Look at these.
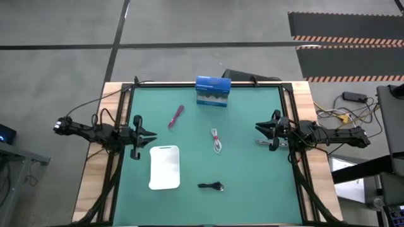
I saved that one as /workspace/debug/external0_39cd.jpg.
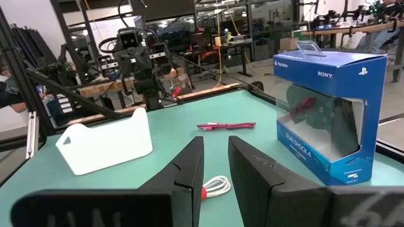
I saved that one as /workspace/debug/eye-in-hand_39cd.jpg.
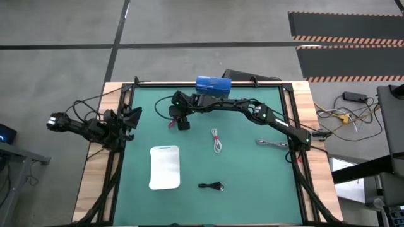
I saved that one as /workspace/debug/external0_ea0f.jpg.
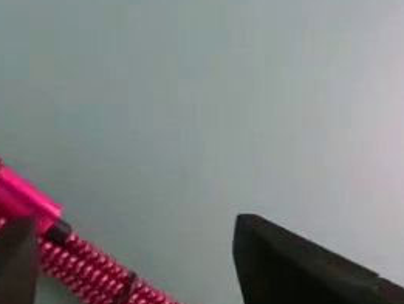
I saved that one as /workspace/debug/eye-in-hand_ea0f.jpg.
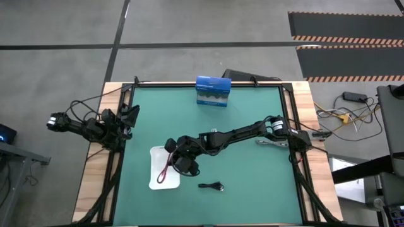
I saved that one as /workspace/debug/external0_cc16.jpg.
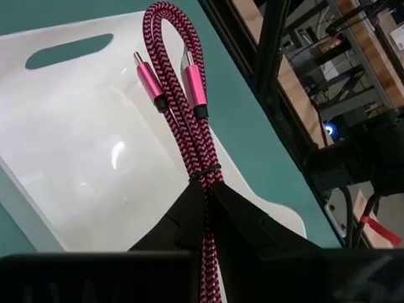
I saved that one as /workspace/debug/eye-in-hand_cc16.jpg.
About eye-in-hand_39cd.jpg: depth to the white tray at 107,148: 43.7 cm.
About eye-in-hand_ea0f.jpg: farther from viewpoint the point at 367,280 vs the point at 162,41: The point at 162,41.
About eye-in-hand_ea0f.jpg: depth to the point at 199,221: 13.9 cm.
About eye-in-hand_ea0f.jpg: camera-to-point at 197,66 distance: 15.1 cm.
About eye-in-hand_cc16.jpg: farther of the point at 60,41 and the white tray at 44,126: The white tray at 44,126.
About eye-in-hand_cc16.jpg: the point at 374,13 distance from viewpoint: 107.1 cm.
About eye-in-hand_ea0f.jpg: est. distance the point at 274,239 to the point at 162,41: 7.4 cm.
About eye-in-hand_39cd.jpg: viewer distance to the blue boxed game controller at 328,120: 27.9 cm.
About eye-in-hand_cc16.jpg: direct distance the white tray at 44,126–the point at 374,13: 128.0 cm.
